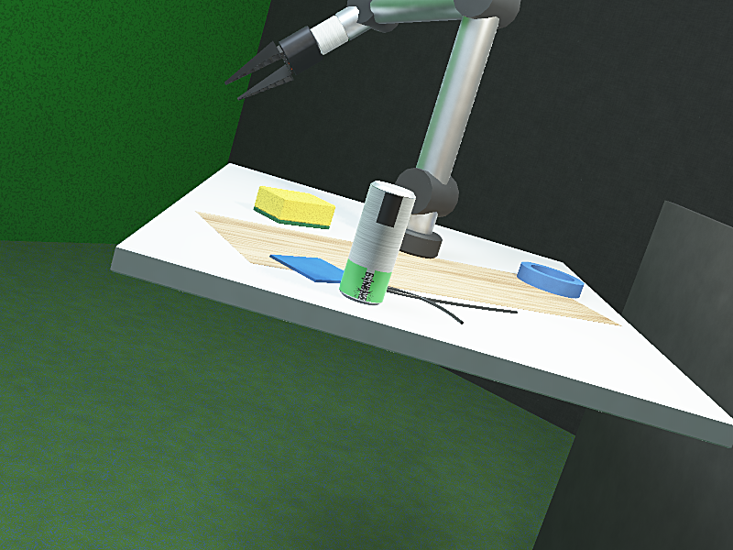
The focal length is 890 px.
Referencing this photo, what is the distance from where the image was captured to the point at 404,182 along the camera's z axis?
138.5cm

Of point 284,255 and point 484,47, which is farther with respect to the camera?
point 484,47

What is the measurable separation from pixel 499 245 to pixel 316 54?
1.709 ft

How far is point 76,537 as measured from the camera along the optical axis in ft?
6.52

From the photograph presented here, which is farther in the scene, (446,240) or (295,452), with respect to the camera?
(295,452)

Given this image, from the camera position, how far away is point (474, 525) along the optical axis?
2.63 meters

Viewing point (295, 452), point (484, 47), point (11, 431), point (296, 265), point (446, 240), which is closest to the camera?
point (296, 265)

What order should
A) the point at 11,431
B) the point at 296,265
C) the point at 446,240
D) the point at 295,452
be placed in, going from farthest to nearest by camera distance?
the point at 295,452, the point at 11,431, the point at 446,240, the point at 296,265

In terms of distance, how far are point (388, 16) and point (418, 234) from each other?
1.458 ft

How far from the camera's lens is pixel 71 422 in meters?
2.50

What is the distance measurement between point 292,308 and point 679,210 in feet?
3.42

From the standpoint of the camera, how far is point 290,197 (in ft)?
4.33

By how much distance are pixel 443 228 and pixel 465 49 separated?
0.50 m

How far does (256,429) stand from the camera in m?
2.83

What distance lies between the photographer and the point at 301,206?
1.33m

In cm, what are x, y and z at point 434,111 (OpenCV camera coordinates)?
(10.6, -25.3, 137.3)

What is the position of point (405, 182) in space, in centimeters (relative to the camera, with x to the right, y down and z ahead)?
(6.1, -14.4, 138.4)

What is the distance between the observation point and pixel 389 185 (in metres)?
0.99

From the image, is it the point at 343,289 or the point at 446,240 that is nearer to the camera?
the point at 343,289

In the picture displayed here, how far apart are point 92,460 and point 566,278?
1431 millimetres

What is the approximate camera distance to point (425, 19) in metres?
1.49

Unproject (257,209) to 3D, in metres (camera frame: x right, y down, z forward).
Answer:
(-0.164, -0.099, 1.343)

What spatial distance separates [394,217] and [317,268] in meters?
0.15
